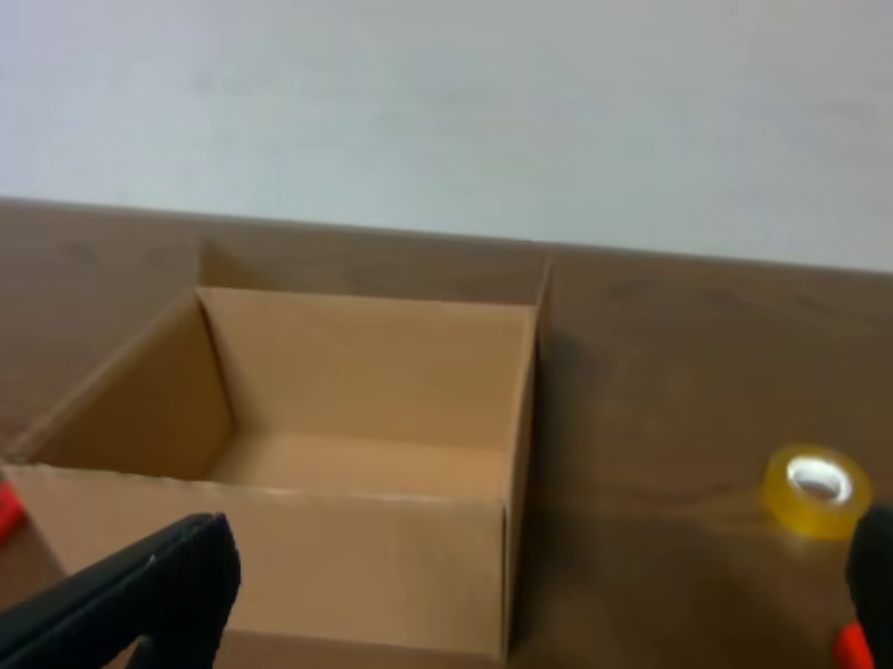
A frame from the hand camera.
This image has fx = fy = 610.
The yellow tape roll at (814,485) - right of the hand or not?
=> yes
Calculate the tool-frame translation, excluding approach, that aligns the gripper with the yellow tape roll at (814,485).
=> Right 16.3 cm; down 15.1 cm.
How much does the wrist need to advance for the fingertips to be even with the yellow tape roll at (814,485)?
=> About 21.0 cm.
